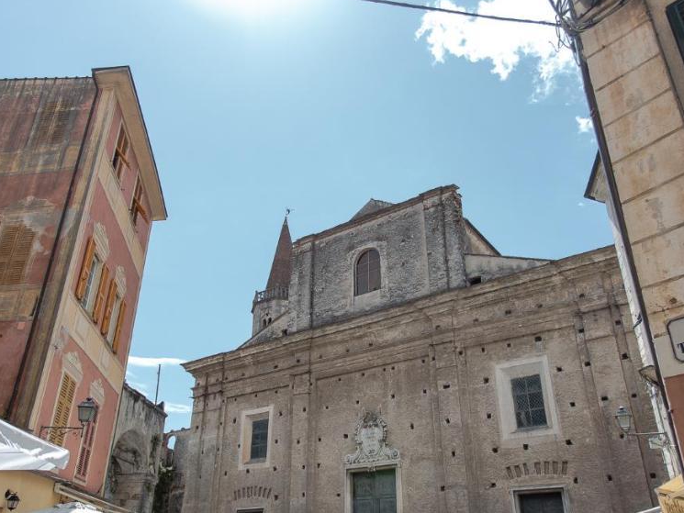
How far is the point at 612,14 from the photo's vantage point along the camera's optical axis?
4.58 meters

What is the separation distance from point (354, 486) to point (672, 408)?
48.7ft

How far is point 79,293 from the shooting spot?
34.7 ft

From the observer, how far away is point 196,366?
71.5 ft

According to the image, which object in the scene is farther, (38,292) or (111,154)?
(111,154)

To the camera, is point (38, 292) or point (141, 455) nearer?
point (38, 292)

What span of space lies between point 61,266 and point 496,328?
11.5 m

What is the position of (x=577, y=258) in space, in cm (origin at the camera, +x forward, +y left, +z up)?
(1538, -654, -10)

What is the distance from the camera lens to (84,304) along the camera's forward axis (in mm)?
10912

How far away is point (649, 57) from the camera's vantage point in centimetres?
417

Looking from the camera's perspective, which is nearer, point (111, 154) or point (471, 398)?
point (111, 154)

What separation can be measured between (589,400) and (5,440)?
1351 cm

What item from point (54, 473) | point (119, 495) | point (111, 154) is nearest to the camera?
point (54, 473)

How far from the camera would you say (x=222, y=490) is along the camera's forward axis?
18728 mm

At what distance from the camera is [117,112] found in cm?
1295

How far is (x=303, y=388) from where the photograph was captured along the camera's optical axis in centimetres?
1893

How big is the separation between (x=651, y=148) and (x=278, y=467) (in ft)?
54.9

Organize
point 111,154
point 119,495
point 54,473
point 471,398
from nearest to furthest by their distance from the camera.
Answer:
point 54,473
point 111,154
point 471,398
point 119,495

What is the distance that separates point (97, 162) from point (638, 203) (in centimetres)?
1051

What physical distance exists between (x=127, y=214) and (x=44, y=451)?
10.2 metres

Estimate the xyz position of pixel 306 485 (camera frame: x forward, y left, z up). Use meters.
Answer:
(17.09, 1.14, -7.35)

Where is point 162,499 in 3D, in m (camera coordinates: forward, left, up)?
(25.16, 8.43, -11.46)

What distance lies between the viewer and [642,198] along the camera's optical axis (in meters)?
3.83
